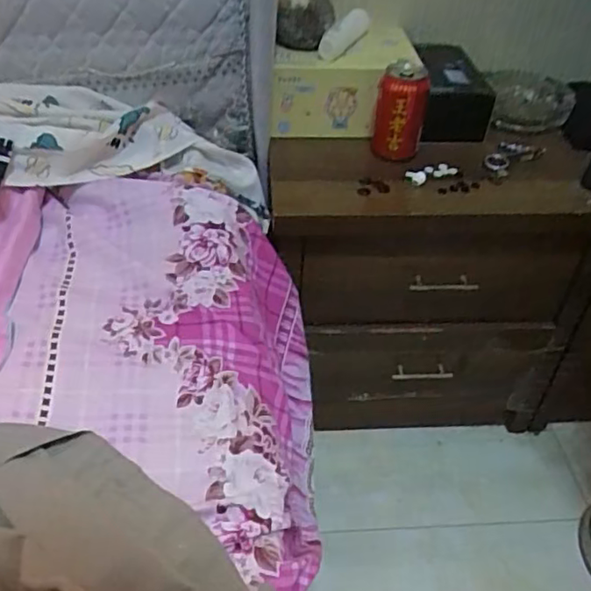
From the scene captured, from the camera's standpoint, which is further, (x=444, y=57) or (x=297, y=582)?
(x=444, y=57)

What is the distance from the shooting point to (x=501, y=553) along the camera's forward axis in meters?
0.892

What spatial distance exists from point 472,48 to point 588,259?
16.35 inches

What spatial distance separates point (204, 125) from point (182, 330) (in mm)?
355

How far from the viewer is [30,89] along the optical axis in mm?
757

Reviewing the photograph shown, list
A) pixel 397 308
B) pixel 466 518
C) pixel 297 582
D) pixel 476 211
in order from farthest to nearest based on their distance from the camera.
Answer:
pixel 466 518, pixel 397 308, pixel 476 211, pixel 297 582

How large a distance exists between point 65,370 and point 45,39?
43.5 centimetres

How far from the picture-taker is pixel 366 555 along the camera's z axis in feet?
2.965

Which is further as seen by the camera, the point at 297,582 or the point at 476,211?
the point at 476,211

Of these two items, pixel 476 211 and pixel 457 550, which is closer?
pixel 476 211

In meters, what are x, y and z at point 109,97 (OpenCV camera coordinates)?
(-0.243, -0.258, 0.788)

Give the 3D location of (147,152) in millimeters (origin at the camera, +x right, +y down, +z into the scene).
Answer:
(-179, -174, 732)

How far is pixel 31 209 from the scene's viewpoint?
666 mm

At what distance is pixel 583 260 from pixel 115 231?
0.591 metres

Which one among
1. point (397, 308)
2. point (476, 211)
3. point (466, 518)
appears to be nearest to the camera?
point (476, 211)

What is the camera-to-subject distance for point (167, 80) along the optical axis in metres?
0.772

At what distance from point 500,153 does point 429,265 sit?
187 mm

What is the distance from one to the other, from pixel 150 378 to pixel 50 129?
322 millimetres

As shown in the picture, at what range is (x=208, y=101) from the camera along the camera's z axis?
802 mm

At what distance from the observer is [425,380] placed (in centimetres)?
93.1

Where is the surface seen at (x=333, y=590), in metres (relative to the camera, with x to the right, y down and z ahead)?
(0.055, 0.422, 0.865)

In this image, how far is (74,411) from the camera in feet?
1.693

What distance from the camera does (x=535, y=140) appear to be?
85.6 cm
